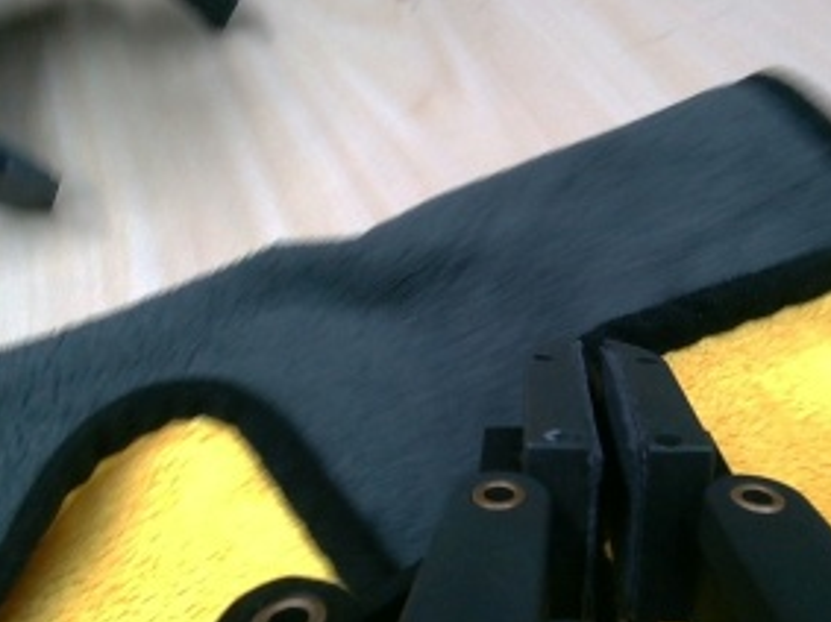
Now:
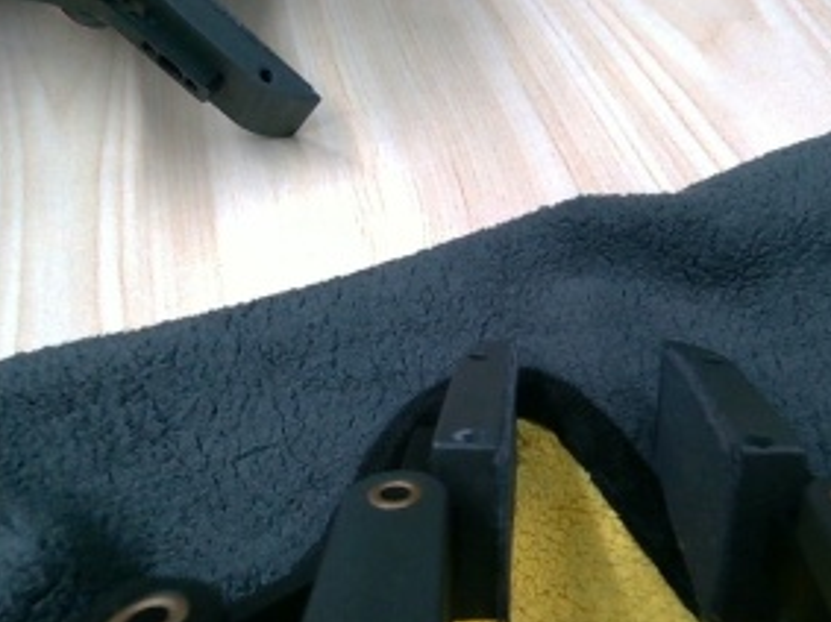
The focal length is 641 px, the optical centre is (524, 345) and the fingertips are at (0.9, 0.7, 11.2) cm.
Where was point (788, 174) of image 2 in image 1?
[431, 214]
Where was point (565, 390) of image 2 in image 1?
[244, 398]
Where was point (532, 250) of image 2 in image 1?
[235, 291]
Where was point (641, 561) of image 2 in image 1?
[291, 524]
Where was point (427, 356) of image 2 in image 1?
[140, 383]
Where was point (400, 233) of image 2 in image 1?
[139, 285]
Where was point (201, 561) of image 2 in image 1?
out of view
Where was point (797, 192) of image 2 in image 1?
[434, 226]
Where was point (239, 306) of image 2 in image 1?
out of view
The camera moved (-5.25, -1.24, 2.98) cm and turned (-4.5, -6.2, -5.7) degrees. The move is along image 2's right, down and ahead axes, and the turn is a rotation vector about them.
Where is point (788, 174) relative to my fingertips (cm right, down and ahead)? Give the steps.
Match in image 1: (431, 214)
Lens distortion: small
Corrected for the turn = (431, 214) rotated by (4.5, 6.2, 5.7) degrees = (516, 157)
Disparity in x = 516 - 788 = -272 px
Pixels from centre = 516 - 524 = -8 px
Depth = (focal length · move right - pixels from centre · move ahead) / disparity = (641 · (-5.25) - (-8) · 2.98) / (-272) = (-3365.25 - (-23.84)) / (-272) = -3341.41 / (-272) = 12.3 cm
Right of the camera = (x - centre x) · depth / focal length = (788 - 524) · 12.3 / 641 = 5.1 cm
Down from the camera = (y - centre y) · depth / focal length = (174 - 345) · 12.3 / 641 = -3.3 cm
From the fingertips = (right, down, depth) - fingertips = (5.1, -3.3, 12.3) - (0.9, 0.7, 11.2) = (4.2, -4.0, 1.1) cm
Between the fingers? no
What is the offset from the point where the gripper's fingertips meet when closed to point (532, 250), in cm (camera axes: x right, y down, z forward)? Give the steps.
Match in image 1: (235, 291)
Lens distortion: small
Corrected for the turn = (235, 291) rotated by (4.5, 6.2, 5.7) degrees = (321, 219)
Disparity in x = 321 - 532 = -211 px
Pixels from centre = 321 - 524 = -203 px
Depth = (focal length · move right - pixels from centre · move ahead) / disparity = (641 · (-5.25) - (-203) · 2.98) / (-211) = (-3365.25 - (-604.94)) / (-211) = -2760.31 / (-211) = 13.1 cm
Right of the camera = (x - centre x) · depth / focal length = (532 - 524) · 13.1 / 641 = 0.2 cm
Down from the camera = (y - centre y) · depth / focal length = (250 - 345) · 13.1 / 641 = -1.9 cm
From the fingertips = (right, down, depth) - fingertips = (0.2, -1.9, 13.1) - (0.9, 0.7, 11.2) = (-0.7, -2.6, 1.9) cm
Between the fingers? no
